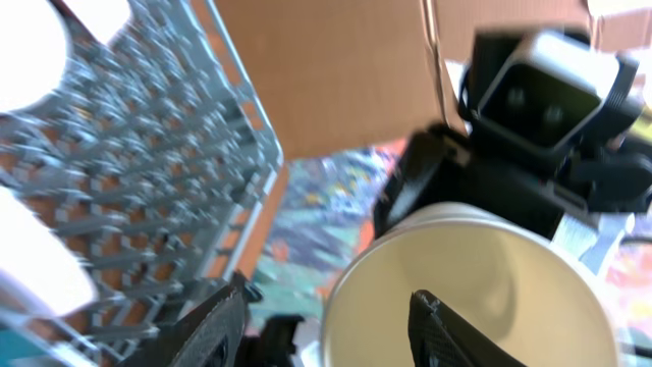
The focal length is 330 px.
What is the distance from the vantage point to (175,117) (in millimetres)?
517

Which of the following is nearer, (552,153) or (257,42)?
(552,153)

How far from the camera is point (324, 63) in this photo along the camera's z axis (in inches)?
29.45

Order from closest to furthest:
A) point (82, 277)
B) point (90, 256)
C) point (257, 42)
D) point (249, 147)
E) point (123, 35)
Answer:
point (82, 277) → point (90, 256) → point (123, 35) → point (249, 147) → point (257, 42)

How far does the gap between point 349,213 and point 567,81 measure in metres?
0.891

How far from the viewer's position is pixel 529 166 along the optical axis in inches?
7.00

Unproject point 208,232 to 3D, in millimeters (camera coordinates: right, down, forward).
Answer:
(-183, 75, 510)

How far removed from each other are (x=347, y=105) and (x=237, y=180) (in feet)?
1.128

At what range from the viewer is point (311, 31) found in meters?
0.711

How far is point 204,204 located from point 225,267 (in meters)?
0.129

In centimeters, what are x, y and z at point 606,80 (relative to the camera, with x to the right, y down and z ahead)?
(11.9, -4.4, 13.9)

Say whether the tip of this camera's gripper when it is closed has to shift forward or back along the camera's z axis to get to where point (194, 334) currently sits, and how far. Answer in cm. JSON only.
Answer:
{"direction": "back", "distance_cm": 3.1}

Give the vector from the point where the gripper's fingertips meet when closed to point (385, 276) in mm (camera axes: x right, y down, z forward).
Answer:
(22, 0, 26)

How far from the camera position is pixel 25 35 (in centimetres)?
24.3

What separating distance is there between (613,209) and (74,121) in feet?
1.735

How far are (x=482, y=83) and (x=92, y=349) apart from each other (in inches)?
16.95

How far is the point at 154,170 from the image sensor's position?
46.6 cm

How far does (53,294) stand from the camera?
0.181 m

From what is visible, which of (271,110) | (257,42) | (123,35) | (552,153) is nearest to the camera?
(552,153)

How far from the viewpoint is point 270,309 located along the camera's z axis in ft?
4.687

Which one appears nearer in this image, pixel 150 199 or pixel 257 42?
pixel 150 199

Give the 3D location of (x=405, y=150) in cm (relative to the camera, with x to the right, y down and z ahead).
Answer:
(4.4, -1.9, 18.3)

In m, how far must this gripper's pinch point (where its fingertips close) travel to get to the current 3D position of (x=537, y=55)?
0.135

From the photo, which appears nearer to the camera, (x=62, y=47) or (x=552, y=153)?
(x=552, y=153)

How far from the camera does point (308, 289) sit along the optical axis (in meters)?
1.299

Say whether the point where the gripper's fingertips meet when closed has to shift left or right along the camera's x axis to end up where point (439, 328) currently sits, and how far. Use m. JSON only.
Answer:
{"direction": "right", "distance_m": 0.025}

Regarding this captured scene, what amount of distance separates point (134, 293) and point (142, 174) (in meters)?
0.153
